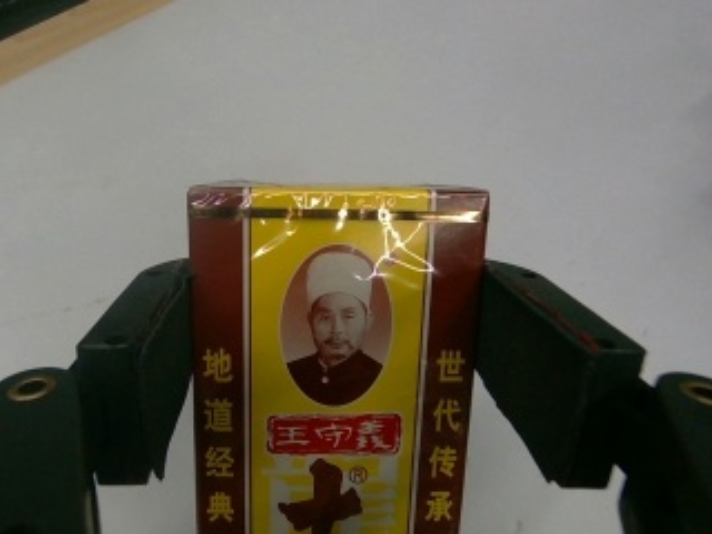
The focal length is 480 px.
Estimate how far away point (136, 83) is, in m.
0.283
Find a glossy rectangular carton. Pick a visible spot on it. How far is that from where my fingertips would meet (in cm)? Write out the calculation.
Where the fingertips would meet: pixel (328, 299), depth ≈ 11.4 cm
Glossy rectangular carton: pixel (337, 268), depth ≈ 9.1 cm
Ahead = object depth − fingertip depth = 9.1 − 11.4 = -2.3 cm
Right of the fingertips ≈ 0.0 cm
Down from the fingertips ≈ -0.7 cm
Distance = √(ahead² + right² + down²) = √((-2.3)² + 0.0² + (-0.7)²) = 2.4 cm
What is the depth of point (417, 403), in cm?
9.5
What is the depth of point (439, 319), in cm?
9.3
